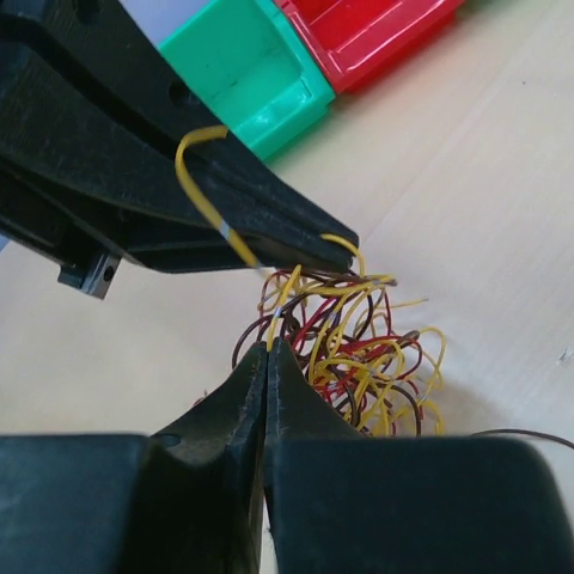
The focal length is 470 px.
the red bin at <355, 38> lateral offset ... Right by 5.7 cm.
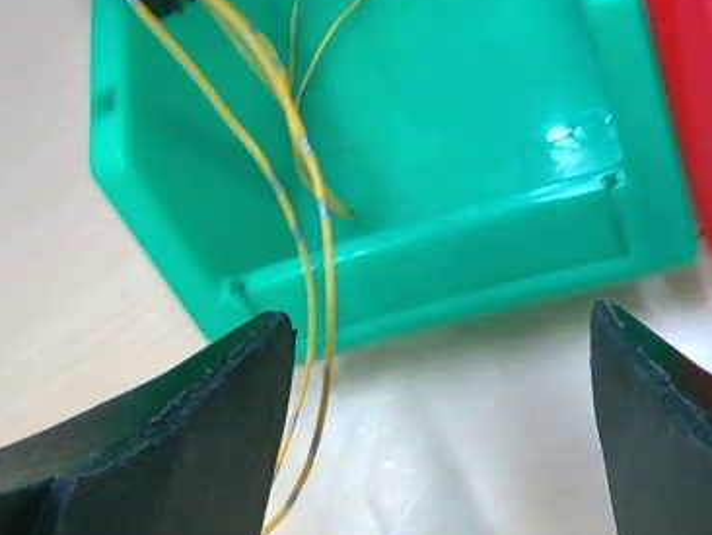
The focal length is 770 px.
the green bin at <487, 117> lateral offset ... Right by 1.2 cm.
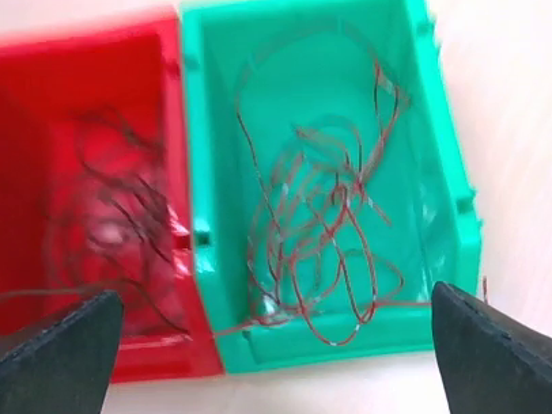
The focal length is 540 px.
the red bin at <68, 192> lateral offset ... Left by 12.6 cm.
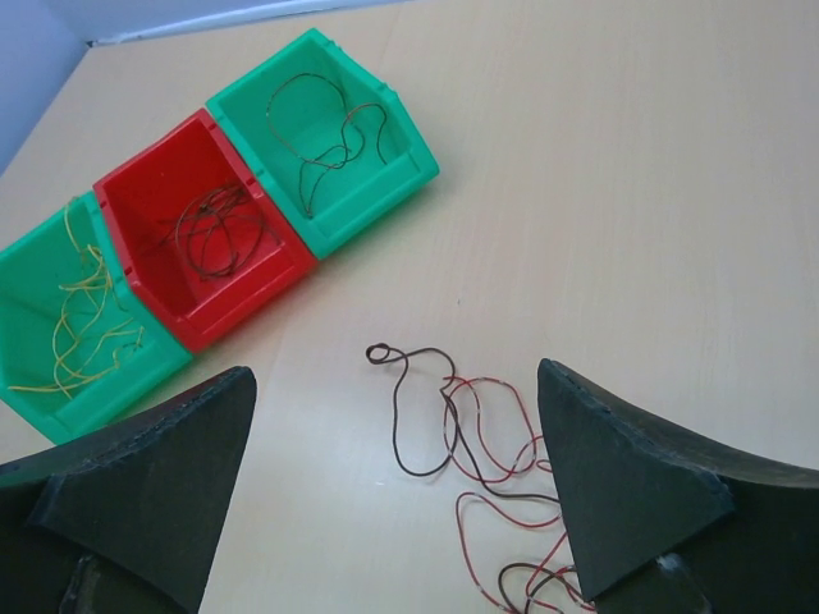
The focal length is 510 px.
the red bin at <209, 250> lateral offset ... Left by 18.0 cm.
